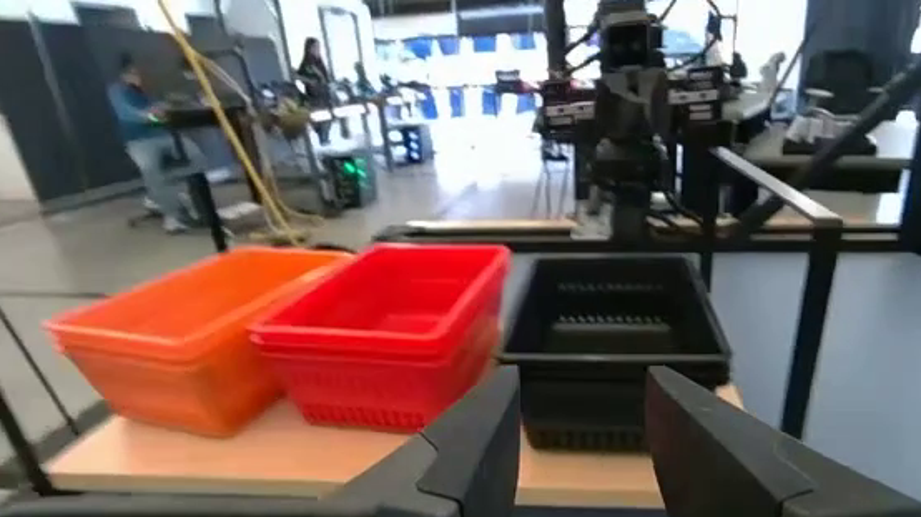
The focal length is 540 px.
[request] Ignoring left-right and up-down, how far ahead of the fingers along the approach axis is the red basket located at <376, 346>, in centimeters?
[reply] 15.5
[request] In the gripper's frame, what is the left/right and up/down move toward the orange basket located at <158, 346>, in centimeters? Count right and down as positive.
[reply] -20.9, 6.1
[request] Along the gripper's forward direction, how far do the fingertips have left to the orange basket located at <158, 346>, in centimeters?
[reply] 15.9
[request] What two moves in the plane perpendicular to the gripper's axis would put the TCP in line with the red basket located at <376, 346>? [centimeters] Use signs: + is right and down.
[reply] -9.2, 5.9
